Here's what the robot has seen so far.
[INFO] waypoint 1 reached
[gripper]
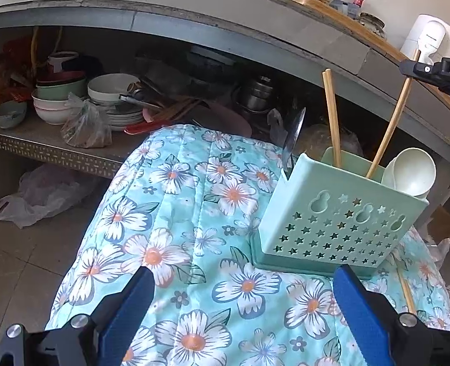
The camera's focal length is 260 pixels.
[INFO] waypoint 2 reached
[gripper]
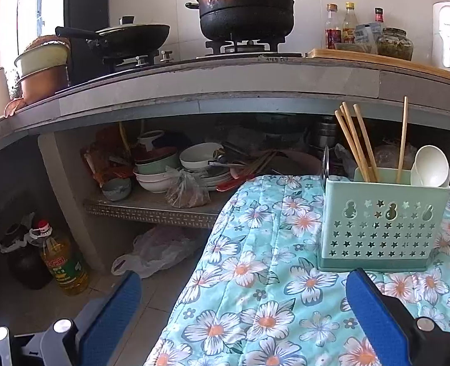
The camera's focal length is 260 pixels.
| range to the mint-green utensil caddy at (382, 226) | 29.5cm |
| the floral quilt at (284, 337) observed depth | 25.1cm |
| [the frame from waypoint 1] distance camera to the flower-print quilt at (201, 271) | 24.6cm |
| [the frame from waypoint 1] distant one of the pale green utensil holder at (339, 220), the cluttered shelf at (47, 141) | the cluttered shelf |
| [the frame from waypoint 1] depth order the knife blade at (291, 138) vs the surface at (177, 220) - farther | the surface at (177, 220) |
